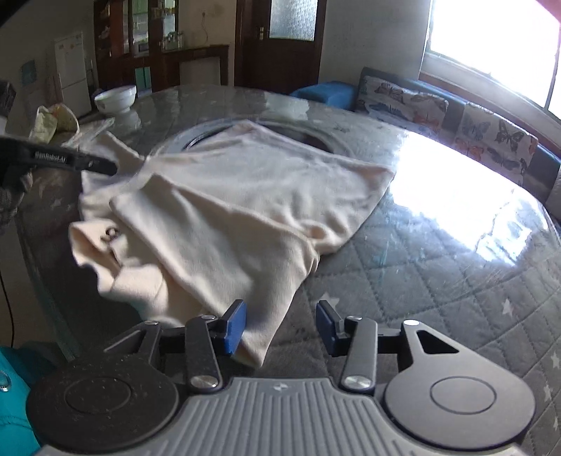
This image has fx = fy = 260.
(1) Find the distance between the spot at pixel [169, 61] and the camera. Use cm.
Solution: approx. 157.7cm
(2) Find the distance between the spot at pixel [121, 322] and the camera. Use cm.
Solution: approx. 16.7cm
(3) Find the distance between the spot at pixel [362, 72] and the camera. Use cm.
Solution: approx. 151.9cm
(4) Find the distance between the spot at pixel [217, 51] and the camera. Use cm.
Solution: approx. 191.1cm
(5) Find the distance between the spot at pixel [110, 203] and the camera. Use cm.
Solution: approx. 23.7cm
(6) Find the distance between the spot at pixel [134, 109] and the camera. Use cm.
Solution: approx. 56.2cm
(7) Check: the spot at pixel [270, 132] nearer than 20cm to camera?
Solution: no
